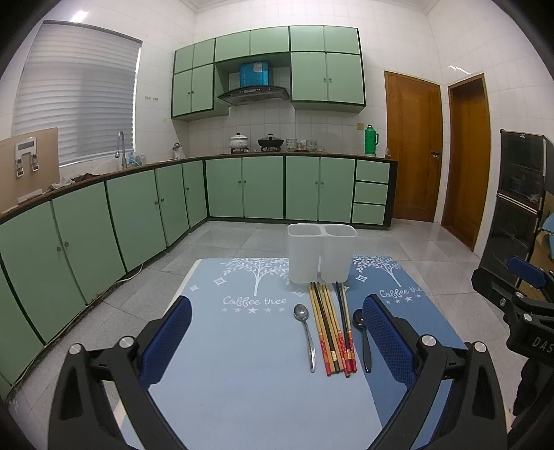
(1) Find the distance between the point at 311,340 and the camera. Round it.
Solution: approx. 0.3 m
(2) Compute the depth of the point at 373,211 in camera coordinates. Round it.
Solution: approx. 2.1 m
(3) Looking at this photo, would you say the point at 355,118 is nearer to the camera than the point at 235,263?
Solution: no
